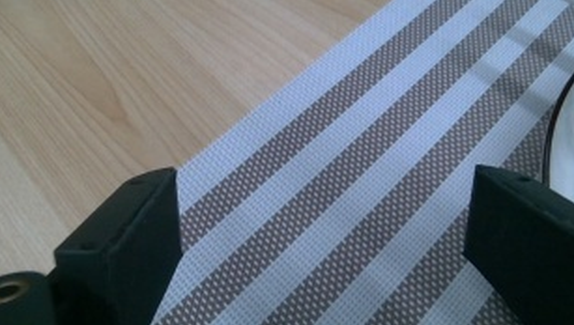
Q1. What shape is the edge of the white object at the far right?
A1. Its visible edge is curved, with a dark rim.

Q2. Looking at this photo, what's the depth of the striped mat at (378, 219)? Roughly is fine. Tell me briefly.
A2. 144mm or so.

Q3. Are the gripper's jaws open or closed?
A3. The jaws are open, with a wide gap between them.

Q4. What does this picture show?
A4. A dark gripper is held over a grey and white striped woven mat on a light wooden surface, with part of a white object with a dark rim at the right.

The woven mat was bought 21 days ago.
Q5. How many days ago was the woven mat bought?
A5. 21 days ago

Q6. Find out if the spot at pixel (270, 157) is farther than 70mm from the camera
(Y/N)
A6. Y

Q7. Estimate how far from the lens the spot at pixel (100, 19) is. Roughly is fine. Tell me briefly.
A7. Close to 190mm.

